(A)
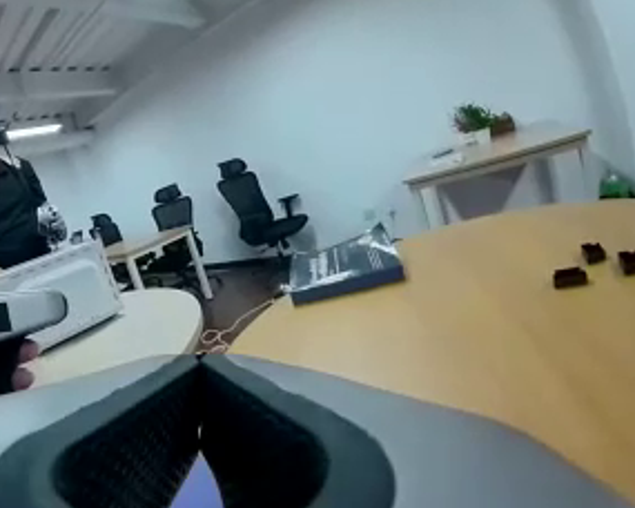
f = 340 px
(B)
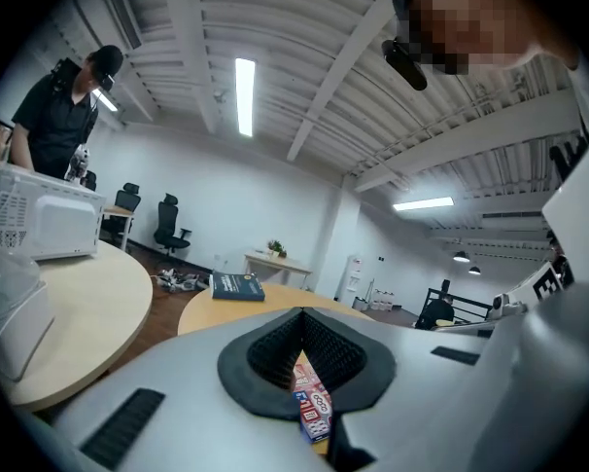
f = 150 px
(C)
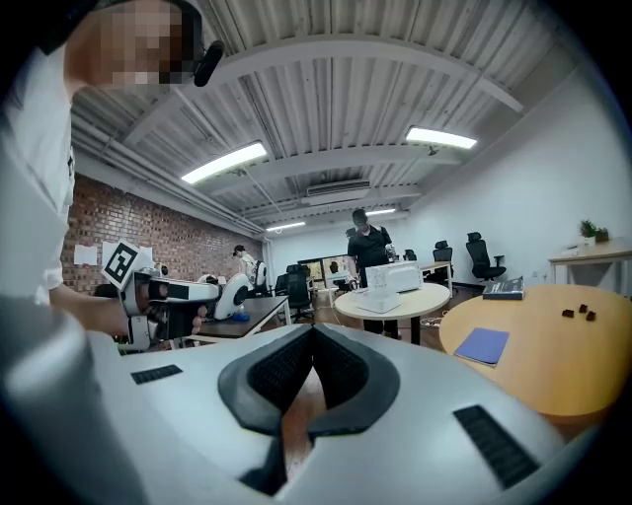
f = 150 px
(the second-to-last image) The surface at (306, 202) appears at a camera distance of 10.3 feet.
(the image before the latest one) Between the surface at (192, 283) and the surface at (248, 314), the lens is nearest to the surface at (248, 314).
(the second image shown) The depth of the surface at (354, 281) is 10.5 feet.
